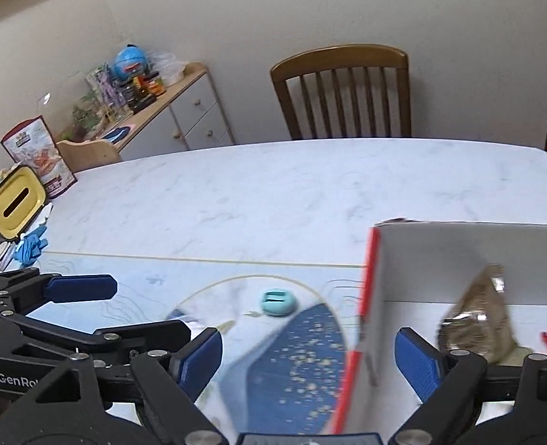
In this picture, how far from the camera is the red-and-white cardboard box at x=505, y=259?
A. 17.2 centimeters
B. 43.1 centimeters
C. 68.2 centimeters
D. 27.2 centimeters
D.
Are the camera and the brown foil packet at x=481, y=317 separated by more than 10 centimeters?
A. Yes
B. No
A.
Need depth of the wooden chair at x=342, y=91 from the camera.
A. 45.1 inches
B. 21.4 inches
A.
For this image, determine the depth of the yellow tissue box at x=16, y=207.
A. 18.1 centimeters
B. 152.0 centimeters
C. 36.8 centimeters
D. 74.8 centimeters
D.
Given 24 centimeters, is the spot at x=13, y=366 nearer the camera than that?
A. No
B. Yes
B.
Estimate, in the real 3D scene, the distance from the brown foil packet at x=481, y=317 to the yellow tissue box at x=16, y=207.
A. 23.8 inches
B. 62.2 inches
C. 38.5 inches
C.
